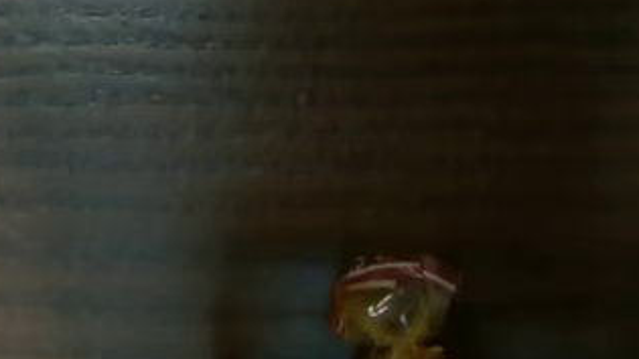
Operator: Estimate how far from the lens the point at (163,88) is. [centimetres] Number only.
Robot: 8.7
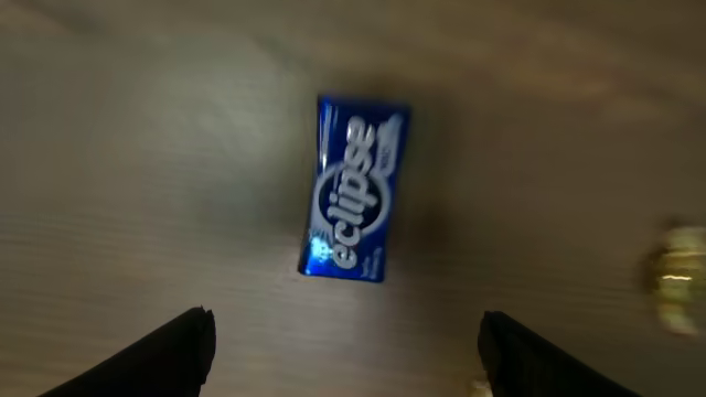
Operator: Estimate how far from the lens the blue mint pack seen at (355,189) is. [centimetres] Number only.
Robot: 14.6
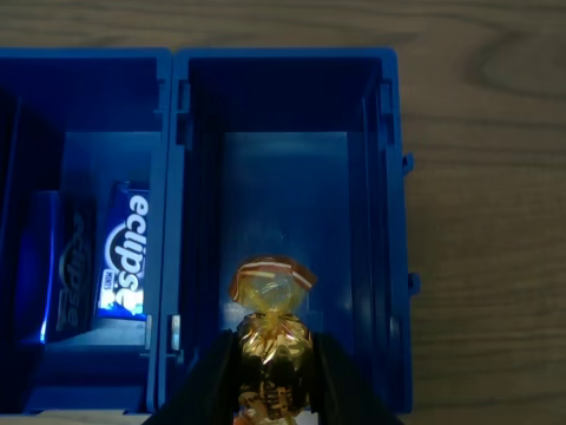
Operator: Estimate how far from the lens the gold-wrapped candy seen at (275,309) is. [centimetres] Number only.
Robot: 8.8
